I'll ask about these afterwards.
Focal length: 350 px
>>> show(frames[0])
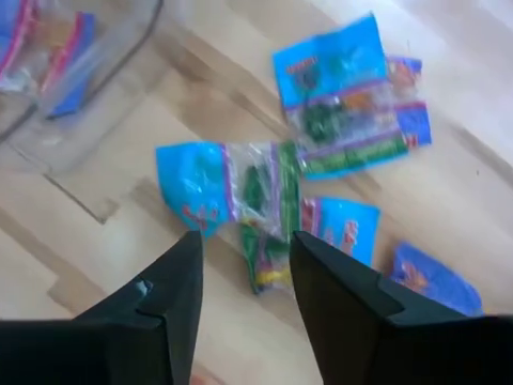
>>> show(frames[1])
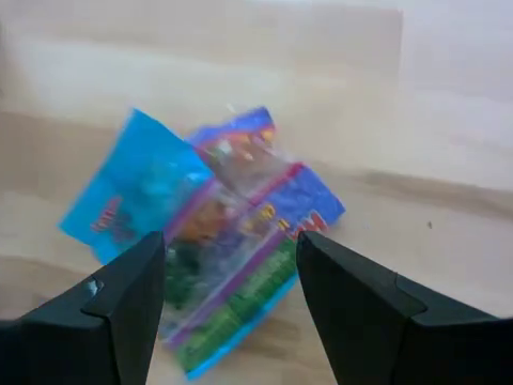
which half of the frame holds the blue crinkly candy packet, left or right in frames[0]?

right

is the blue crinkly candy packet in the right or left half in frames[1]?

left

